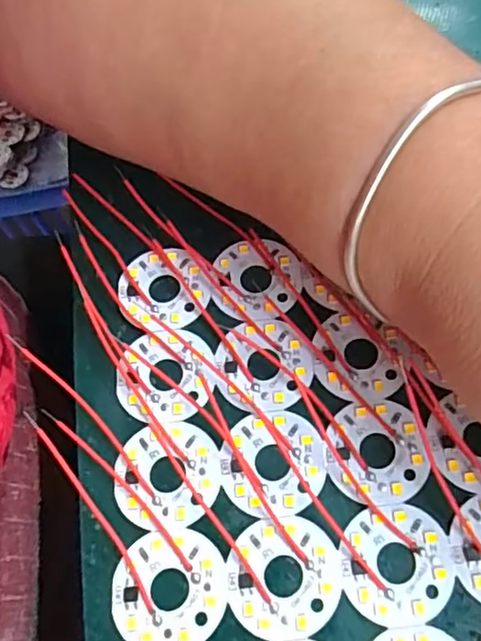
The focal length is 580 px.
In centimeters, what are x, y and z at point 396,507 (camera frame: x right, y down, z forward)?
(4.6, 5.4, 15.9)

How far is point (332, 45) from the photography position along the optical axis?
0.138 m

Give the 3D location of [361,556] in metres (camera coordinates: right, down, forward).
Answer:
(0.034, 0.066, 0.154)

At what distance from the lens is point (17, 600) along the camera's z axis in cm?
20.7

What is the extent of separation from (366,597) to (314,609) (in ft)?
0.047

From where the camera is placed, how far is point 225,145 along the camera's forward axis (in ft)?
0.516

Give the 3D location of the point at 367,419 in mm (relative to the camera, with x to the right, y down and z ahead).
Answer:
(40, 31, 171)

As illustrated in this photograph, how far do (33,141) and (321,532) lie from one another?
578 mm

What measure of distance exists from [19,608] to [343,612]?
0.397 feet

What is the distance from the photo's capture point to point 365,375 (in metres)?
0.177

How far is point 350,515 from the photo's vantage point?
160mm

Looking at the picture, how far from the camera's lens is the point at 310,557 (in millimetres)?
156

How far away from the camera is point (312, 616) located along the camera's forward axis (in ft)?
0.491

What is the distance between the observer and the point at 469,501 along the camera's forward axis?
15.7cm

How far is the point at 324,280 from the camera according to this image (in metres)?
0.192
